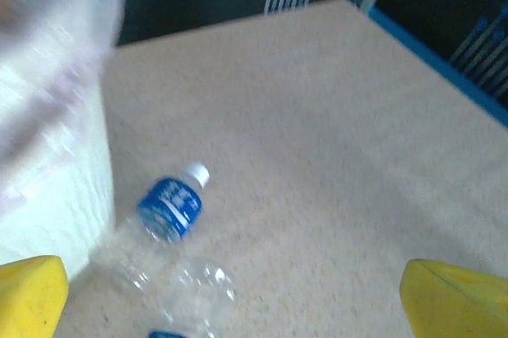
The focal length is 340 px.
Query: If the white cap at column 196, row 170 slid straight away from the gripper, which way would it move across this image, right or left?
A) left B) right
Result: A
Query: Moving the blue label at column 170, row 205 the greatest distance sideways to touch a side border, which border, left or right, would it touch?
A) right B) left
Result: A
